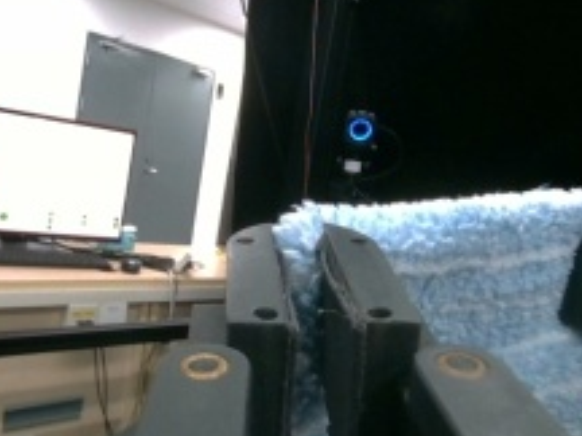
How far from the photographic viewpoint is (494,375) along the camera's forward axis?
0.230 feet

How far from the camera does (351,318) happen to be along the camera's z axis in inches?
3.19

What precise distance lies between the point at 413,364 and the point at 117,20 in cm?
477.6

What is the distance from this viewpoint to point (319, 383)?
3.82 inches

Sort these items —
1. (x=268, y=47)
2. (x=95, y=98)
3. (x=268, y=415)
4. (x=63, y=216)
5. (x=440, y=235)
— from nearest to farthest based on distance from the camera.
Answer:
(x=268, y=415)
(x=440, y=235)
(x=268, y=47)
(x=63, y=216)
(x=95, y=98)

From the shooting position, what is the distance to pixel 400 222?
13.2 cm

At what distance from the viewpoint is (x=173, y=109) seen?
501.5 centimetres

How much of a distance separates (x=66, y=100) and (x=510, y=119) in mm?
3637

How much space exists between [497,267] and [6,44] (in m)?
4.310

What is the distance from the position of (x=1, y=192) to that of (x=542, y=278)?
1.649 m

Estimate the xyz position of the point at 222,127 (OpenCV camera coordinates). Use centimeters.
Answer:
(-64.4, -83.2, 540.7)

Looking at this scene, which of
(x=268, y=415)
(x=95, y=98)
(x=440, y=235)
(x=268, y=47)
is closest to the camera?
(x=268, y=415)

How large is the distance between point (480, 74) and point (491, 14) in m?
0.126

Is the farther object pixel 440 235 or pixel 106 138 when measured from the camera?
pixel 106 138

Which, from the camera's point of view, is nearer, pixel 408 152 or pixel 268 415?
pixel 268 415

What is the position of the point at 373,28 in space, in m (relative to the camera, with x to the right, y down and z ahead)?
(0.206, -0.485, 1.539)

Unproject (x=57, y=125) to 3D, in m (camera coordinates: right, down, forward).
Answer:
(-0.678, -0.271, 1.648)

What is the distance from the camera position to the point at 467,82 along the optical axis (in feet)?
4.470

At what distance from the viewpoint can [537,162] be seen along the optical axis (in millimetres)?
1251

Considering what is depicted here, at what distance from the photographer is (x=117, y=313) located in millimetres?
1495

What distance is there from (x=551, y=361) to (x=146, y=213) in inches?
196.39

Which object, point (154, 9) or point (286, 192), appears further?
point (154, 9)

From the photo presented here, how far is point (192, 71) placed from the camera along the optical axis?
5.106m
